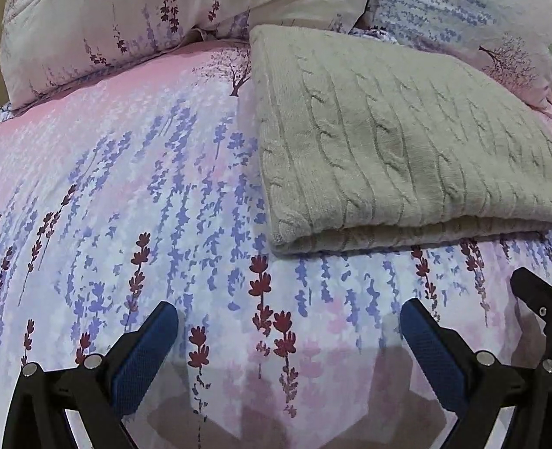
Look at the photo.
* **the spot at <195, 440> vs the spot at <166, 107> closest:** the spot at <195, 440>
* **the spot at <489, 282> z-depth:** 0.12 meters
* **distance camera to the spot at <229, 410>:** 0.09 meters
* **nearest pick (the spot at <343, 345>, the spot at <505, 126>):** the spot at <343, 345>
* **the spot at <92, 376> camera depth:** 0.06 meters
